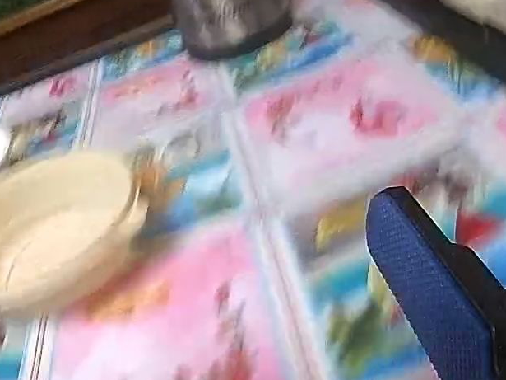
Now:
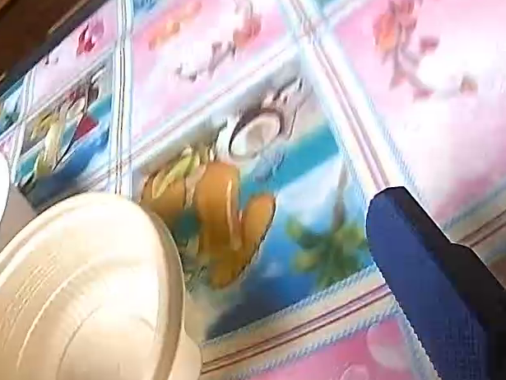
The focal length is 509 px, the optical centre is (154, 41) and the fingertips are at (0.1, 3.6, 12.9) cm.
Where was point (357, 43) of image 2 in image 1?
[255, 113]
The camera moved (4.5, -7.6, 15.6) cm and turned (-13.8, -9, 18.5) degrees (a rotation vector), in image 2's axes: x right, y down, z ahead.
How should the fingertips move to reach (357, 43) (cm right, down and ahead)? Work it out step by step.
Match in image 1: (255, 113)
Lens distortion: large, but it has little effect on this depth
Corrected for the turn = (255, 113) rotated by (13.8, 9, -18.5) degrees = (340, -59)
Shift in y = -59 - 43 = -102 px
Pixels from centre = -59 - 41 = -100 px
Depth = (focal length × move down - pixels from centre × move ahead) / shift = (509 × (-7.6) - (-100) × 15.6) / (-102) = (-3868.4 - (-1560)) / (-102) = -2308.4 / (-102) = 22.6 cm
Right of the camera ≈ 9.6 cm
Down from the camera ≈ 0.1 cm
Offset = (right, down, depth) - fingertips = (9.6, 0.1, 22.6) - (0.1, 3.6, 12.9) = (9.5, -3.5, 9.7) cm
Between the fingers? no
